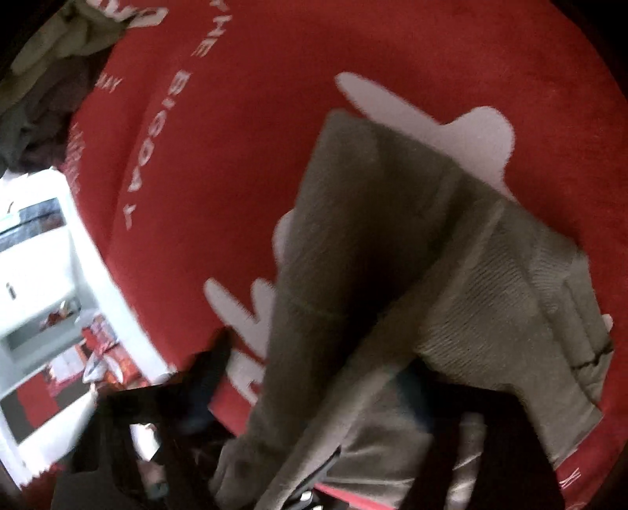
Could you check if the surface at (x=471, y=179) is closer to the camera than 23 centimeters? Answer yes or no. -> yes
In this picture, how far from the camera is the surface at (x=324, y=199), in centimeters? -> The depth is 12.4 centimeters.
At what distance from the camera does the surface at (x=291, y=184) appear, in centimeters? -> The camera is 14.6 centimeters from the surface at (x=291, y=184).
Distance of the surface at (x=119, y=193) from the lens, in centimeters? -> Around 24.9 centimeters.
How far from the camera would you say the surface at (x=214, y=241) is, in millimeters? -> The depth is 179 millimeters.
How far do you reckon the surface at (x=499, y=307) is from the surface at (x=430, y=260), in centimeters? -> Looks like 5.1 centimeters.
